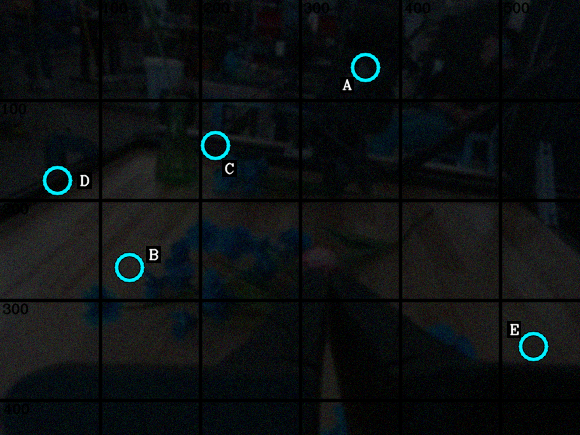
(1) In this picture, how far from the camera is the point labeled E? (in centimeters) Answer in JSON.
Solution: {"estimate_cm": 34.9}
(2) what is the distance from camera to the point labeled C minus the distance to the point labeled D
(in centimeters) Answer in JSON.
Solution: {"estimate_cm": 21.3}
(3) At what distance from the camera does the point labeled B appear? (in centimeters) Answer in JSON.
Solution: {"estimate_cm": 39.7}
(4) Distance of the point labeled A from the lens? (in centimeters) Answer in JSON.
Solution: {"estimate_cm": 47.3}
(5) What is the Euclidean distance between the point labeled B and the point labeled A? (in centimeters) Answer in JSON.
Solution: {"estimate_cm": 35.2}
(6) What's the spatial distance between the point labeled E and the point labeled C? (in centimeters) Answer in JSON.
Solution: {"estimate_cm": 61.0}
